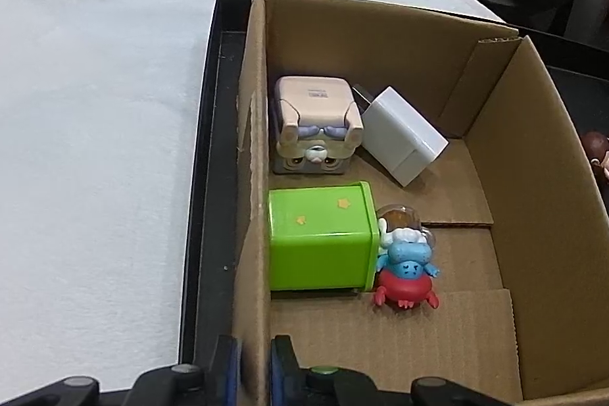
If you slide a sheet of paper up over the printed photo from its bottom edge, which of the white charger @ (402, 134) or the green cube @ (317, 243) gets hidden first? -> The green cube
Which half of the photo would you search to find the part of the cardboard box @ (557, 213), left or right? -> Right
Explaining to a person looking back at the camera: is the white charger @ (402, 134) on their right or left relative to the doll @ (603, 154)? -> Right
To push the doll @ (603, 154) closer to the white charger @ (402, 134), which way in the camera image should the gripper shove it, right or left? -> Left
